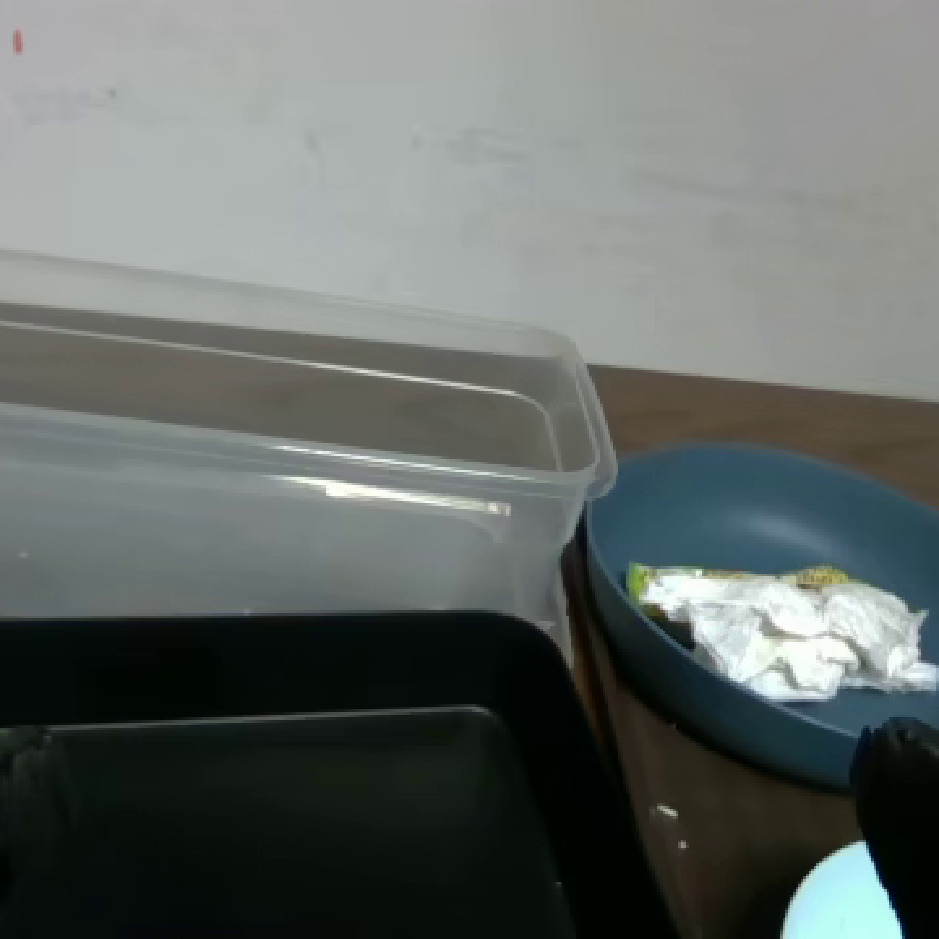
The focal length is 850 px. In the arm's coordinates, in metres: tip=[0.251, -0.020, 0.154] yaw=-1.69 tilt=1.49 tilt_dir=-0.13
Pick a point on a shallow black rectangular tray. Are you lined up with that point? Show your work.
Shallow black rectangular tray: at (342, 783)
Spot straight below the gripper: below the image
Error right in the image ≈ -0.009 m
Error up in the image ≈ 0.128 m
Image right, in the arm's axes = (cos(yaw), sin(yaw)) = (cos(-1.69), sin(-1.69)) = (-0.119, -0.993)
Image up, in the arm's axes = (-sin(yaw), cos(yaw)) = (0.993, -0.119)
Move = error right × image right + error up × image up = -0.009 × (-0.119, -0.993) + 0.128 × (0.993, -0.119) = (0.128, -0.006) m
New position = tip + move = (0.251, -0.020) + (0.128, -0.006) = (0.379, -0.026) m
Length of the move = √(0.128² + (-0.006)²) = 0.128 m
Lined up (within 0.02 m)? 0.128 ≥ 0.02, so no
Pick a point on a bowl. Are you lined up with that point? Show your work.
Bowl: at (760, 509)
Spot straight below the gripper: below the image
Error right in the image ≈ 0.184 m
Error up in the image ≈ 0.306 m
Image right, in the arm's axes = (cos(yaw), sin(yaw)) = (cos(-1.69), sin(-1.69)) = (-0.119, -0.993)
Image up, in the arm's axes = (-sin(yaw), cos(yaw)) = (0.993, -0.119)
Move = error right × image right + error up × image up = 0.184 × (-0.119, -0.993) + 0.306 × (0.993, -0.119) = (0.282, -0.219) m
New position = tip + move = (0.251, -0.020) + (0.282, -0.219) = (0.533, -0.239) m
Length of the move = √(0.282² + (-0.219)²) = 0.357 m
Lined up (within 0.02 m)? 0.357 ≥ 0.02, so no
